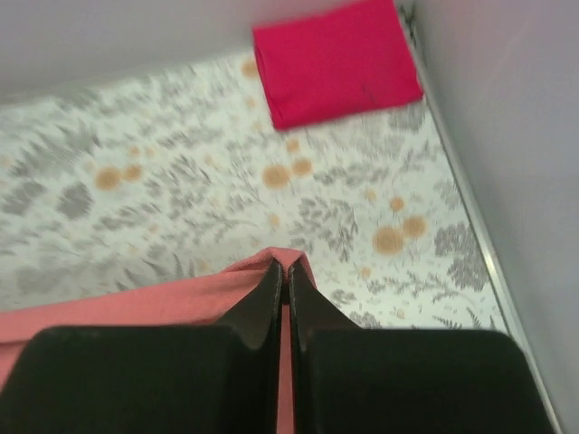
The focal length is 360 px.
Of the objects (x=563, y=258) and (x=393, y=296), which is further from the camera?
(x=393, y=296)

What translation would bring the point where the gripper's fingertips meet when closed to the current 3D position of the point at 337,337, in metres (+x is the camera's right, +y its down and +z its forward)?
(0.006, -0.008, -0.116)

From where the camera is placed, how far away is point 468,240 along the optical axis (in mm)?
459

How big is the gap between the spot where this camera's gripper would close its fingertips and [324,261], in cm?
32.5

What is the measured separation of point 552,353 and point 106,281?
55.9 cm

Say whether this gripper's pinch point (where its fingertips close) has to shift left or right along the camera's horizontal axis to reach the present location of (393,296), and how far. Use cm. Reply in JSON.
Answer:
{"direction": "right", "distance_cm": 13.2}

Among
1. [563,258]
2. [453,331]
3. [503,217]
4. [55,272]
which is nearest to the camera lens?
[453,331]

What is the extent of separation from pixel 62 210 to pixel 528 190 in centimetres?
62.5

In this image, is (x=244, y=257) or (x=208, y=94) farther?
(x=208, y=94)

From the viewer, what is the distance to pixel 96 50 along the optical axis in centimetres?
57.0

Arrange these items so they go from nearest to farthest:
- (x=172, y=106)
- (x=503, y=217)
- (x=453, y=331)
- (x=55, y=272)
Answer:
(x=453, y=331) → (x=503, y=217) → (x=55, y=272) → (x=172, y=106)

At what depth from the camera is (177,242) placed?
498 millimetres

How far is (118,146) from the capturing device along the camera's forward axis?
1.833 feet

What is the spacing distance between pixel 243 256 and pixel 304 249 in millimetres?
83

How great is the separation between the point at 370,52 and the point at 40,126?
54.9 cm

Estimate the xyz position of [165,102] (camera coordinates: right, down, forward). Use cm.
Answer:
(-20.3, -19.3, 57.6)

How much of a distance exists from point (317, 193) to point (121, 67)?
16.31 inches

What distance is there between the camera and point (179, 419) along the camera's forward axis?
0.03m

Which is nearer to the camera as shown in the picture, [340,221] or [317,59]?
[340,221]

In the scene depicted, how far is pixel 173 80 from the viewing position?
58.9 centimetres

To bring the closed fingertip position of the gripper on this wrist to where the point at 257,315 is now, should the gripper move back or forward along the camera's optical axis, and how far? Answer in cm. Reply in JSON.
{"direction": "back", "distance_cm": 6.2}

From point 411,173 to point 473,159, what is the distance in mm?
87

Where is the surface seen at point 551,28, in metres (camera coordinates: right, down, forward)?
(0.238, -0.176, 0.321)

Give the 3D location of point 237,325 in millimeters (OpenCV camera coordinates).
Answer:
(-12, 23, 80)

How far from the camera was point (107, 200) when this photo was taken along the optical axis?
531 mm

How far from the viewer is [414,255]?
1.509ft

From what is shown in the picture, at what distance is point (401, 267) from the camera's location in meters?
0.46
